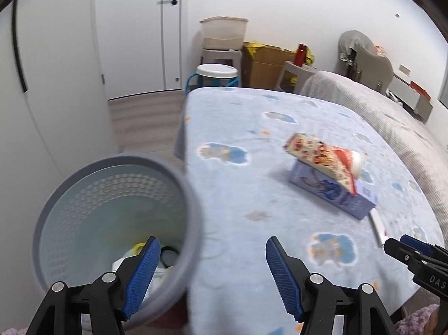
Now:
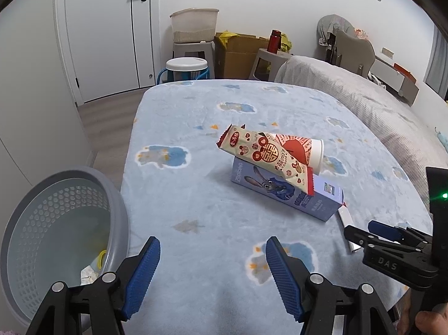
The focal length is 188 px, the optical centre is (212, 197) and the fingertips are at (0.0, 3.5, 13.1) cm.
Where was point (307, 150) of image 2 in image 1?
[350, 159]
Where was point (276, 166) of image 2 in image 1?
[332, 169]
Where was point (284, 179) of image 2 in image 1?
[336, 181]
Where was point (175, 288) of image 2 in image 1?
[252, 270]
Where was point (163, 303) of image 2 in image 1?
[241, 284]
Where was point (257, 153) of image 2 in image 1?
[317, 158]
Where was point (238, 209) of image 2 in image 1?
[296, 204]
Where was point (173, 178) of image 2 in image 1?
[238, 174]
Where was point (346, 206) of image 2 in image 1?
[375, 208]
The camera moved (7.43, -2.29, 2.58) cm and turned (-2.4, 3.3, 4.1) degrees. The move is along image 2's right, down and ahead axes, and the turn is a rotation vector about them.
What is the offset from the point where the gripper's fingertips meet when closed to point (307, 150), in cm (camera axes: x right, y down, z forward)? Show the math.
Match in image 1: (350, 159)
Lens distortion: too large to triangulate
Depth ≈ 22.0 cm
Right of the camera ≈ 12.5 cm
Down from the camera ≈ -6.2 cm
Offset = (right, down, depth) - fingertips = (12.5, -6.2, 22.0) - (0.0, 3.5, 13.1) = (12.5, -9.7, 8.9) cm
Between the fingers? no
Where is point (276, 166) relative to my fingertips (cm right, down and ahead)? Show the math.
Match in image 1: (332, 169)
Lens distortion: too large to triangulate
Depth ≈ 19.6 cm
Right of the camera ≈ 7.0 cm
Down from the camera ≈ -3.4 cm
Offset = (right, down, depth) - fingertips = (7.0, -3.4, 19.6) - (0.0, 3.5, 13.1) = (7.0, -6.9, 6.5) cm
Between the fingers? no
